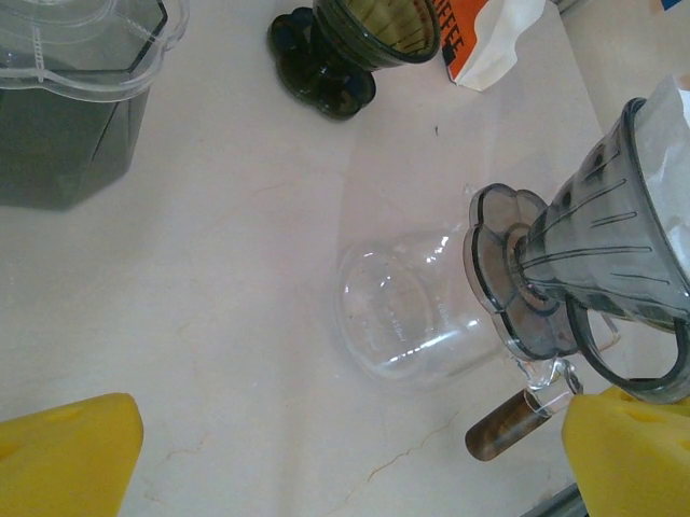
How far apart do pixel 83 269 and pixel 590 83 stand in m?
0.864

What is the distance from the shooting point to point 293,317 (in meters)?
0.261

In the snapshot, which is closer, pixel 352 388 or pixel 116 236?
pixel 116 236

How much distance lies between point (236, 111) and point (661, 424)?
276 mm

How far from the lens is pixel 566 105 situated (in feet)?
2.108

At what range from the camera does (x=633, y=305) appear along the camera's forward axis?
6.11 inches

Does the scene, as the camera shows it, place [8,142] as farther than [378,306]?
No

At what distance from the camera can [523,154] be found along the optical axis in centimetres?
50.6

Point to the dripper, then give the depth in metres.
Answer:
[604, 259], 0.156 metres

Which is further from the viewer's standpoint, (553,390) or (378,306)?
(378,306)

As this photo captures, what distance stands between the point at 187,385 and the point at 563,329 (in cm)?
19.0

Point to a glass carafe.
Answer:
(415, 318)

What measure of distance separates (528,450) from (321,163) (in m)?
0.289

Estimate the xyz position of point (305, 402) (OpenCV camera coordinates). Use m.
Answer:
(-0.023, 0.085, 0.248)

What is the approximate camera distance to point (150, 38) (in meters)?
0.151

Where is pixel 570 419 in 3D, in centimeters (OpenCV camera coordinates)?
(4.9, 3.5, 9.1)

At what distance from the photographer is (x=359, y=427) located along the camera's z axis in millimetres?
264

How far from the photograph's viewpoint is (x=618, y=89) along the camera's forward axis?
0.729 m

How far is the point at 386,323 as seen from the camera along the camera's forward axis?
302mm
